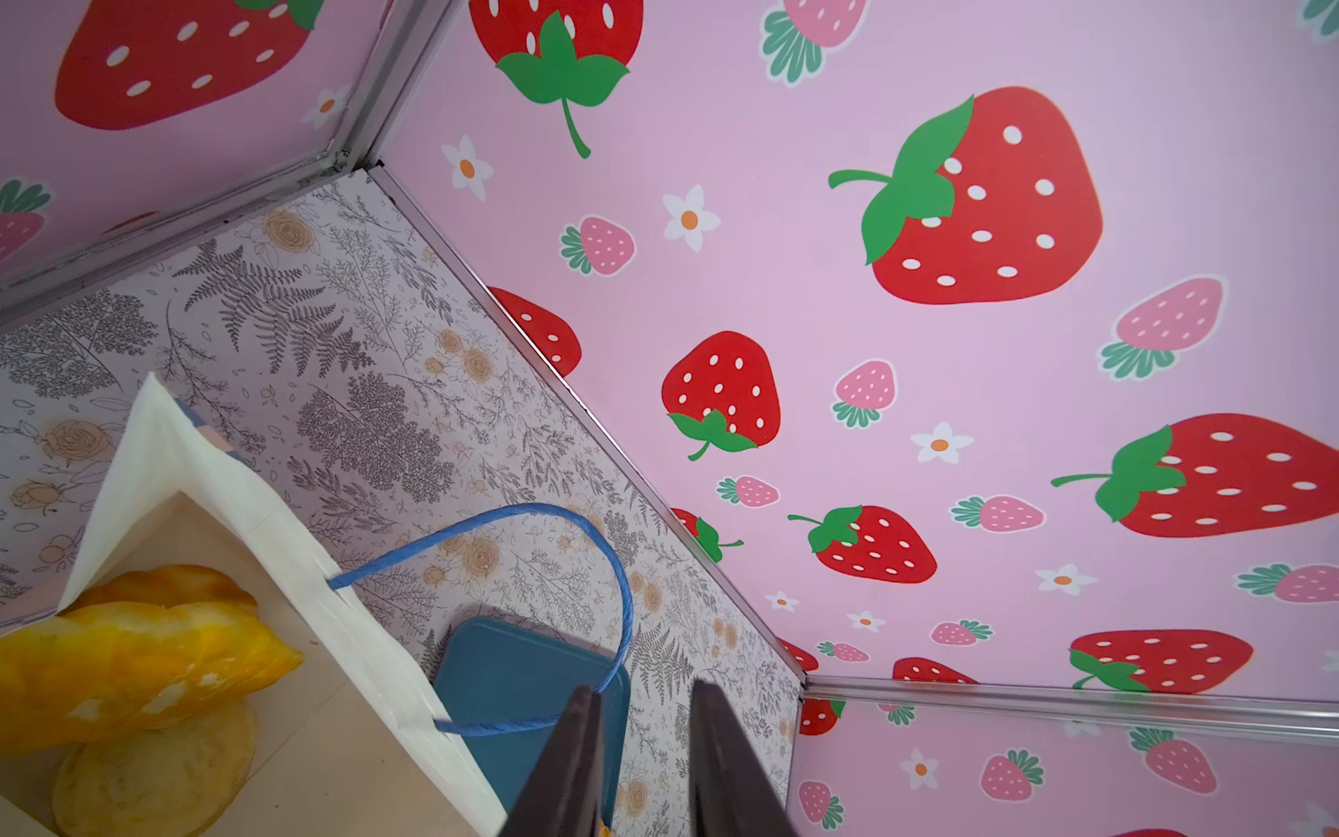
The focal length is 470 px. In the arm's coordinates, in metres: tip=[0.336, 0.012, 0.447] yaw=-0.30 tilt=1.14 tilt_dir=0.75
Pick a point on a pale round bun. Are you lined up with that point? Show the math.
Pale round bun: at (155, 782)
Where the gripper would land if lowered vertically: (268, 679)
Error right in the picture ≈ -0.037 m
Error up in the picture ≈ -0.051 m
Picture right, in the arm's axes = (cos(yaw), sin(yaw)) = (cos(-0.30), sin(-0.30)) = (0.955, -0.296)
Picture up, in the arm's axes = (-sin(yaw), cos(yaw)) = (0.296, 0.955)
Move = error right · picture right + error up · picture up = -0.037 · (0.955, -0.296) + (-0.051) · (0.296, 0.955) = (-0.050, -0.038) m
Target = tip + move = (0.336, 0.012) + (-0.050, -0.038) = (0.286, -0.026) m
Distance to move = √((-0.050)² + (-0.038)²) = 0.063 m
Lined up (within 0.02 m)? 0.063 ≥ 0.02, so no
